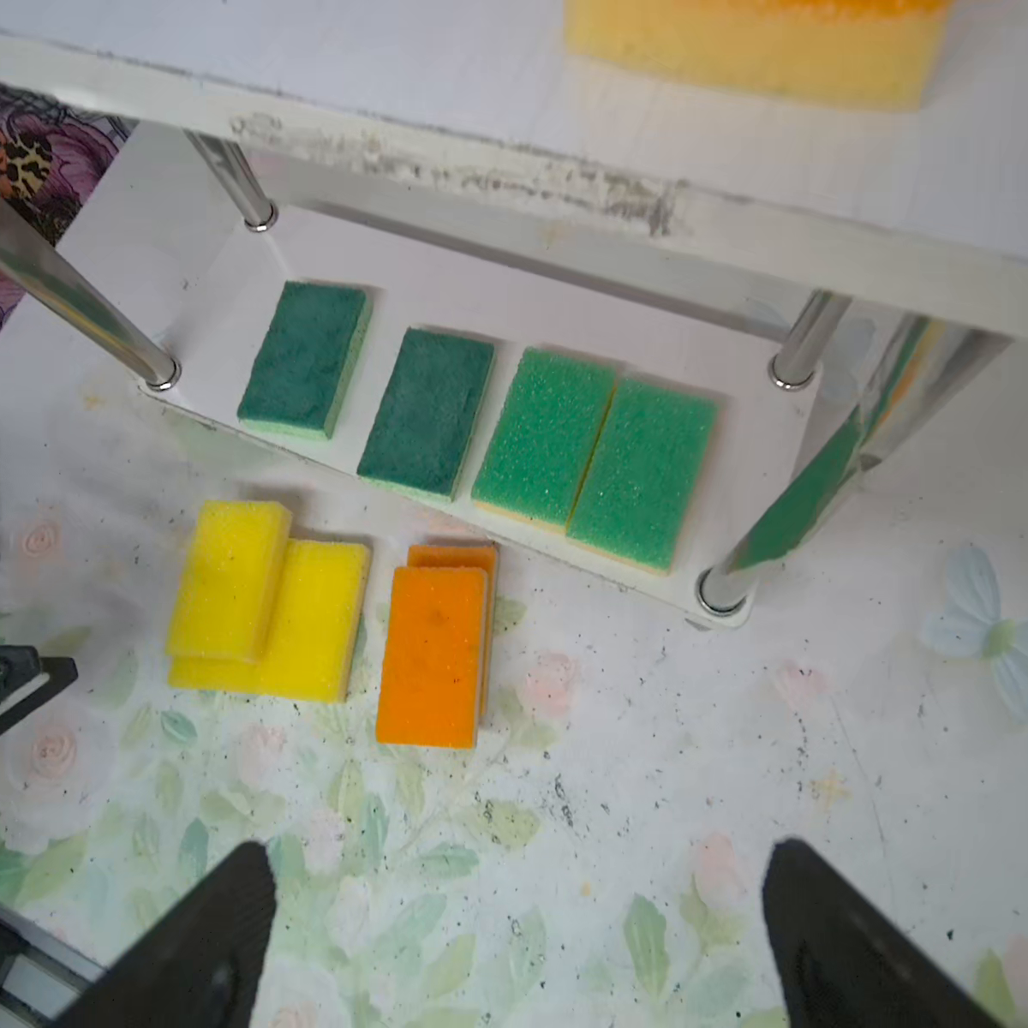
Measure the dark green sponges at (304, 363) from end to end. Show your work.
Real size: about 11.8 cm
Edge pixels: (281, 432), (331, 285)
Apparent size = sqrt((331 - 281)^2 + (432 - 285)^2) = 155 px
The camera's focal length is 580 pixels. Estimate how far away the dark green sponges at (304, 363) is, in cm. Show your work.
Distance from the camera = focal length * real size / apparent size = 580 * 11.8 / 155 = 44.2 cm
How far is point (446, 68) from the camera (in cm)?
12.5
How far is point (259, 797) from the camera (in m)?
0.43
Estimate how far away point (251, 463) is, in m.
0.51
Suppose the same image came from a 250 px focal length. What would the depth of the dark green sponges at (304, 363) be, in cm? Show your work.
Distance from the camera = focal length * real size / apparent size = 250 * 11.8 / 155 = 19.0 cm
